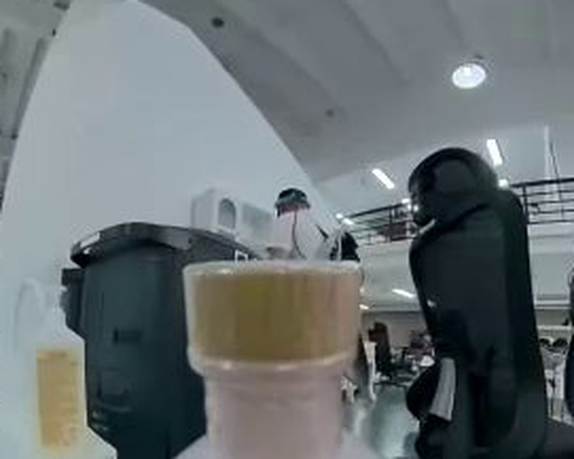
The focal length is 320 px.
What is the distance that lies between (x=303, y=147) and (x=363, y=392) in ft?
18.900

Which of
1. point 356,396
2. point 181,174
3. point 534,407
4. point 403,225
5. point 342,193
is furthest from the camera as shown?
point 342,193

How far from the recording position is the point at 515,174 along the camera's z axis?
6.186 m

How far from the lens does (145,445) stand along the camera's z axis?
690 mm

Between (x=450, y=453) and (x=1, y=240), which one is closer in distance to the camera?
(x=450, y=453)

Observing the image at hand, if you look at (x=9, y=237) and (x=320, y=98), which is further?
(x=320, y=98)

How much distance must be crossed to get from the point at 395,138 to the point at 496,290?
6646 millimetres

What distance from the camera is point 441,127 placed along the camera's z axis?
242.12 inches

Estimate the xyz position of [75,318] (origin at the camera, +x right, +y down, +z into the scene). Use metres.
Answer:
(-0.795, 0.280, 1.037)

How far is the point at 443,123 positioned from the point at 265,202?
4.642 metres

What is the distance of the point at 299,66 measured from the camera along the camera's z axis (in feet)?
19.647

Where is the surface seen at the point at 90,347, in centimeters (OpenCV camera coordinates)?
(-64.1, 34.0, 88.1)

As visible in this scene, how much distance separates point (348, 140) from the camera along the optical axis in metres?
7.232

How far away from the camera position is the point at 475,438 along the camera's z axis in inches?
22.13

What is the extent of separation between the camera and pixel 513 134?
5.593m

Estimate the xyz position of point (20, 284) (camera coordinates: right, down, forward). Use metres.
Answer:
(-0.978, 0.127, 0.977)

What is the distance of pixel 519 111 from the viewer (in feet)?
17.368

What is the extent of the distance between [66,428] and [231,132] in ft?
9.986

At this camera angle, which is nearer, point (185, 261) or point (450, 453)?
point (450, 453)

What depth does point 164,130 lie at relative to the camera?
2511 millimetres

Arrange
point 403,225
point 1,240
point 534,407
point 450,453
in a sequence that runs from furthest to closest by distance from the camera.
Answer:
1. point 403,225
2. point 1,240
3. point 450,453
4. point 534,407

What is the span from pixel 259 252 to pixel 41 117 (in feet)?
6.399

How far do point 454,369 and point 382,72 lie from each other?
246.76 inches
